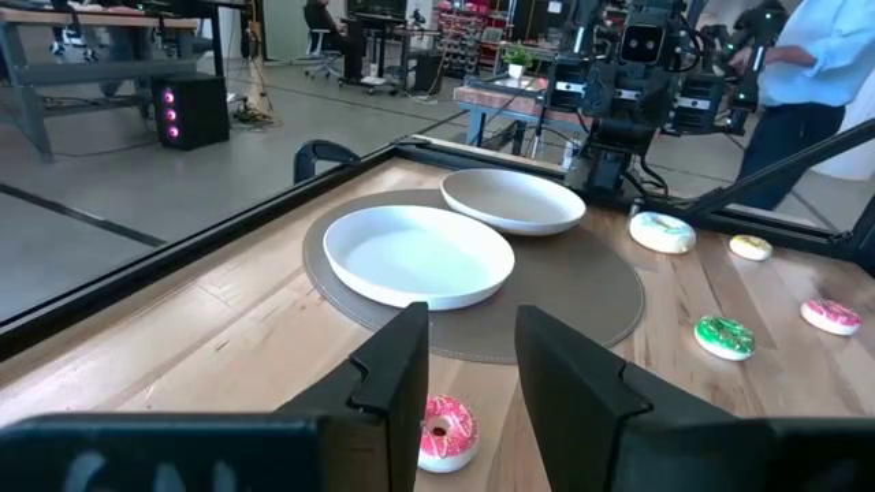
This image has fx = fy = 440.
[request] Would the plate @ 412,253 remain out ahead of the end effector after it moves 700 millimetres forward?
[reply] no
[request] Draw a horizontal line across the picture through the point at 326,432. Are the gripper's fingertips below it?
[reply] no
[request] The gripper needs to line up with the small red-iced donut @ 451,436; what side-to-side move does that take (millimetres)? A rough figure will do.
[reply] left by 3 millimetres
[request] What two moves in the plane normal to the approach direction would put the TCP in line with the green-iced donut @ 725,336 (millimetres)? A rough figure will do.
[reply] right by 255 millimetres; down by 160 millimetres
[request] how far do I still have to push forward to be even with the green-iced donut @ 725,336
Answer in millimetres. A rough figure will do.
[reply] ~262 millimetres
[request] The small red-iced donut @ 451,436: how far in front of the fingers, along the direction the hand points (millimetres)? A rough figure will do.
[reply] ~128 millimetres
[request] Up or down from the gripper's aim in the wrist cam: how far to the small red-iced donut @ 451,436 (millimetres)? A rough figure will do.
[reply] down by 152 millimetres
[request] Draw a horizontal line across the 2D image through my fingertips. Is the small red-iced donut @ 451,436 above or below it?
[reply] below
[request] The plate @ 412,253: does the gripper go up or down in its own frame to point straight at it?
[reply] down
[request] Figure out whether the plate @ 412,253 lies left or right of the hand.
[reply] left
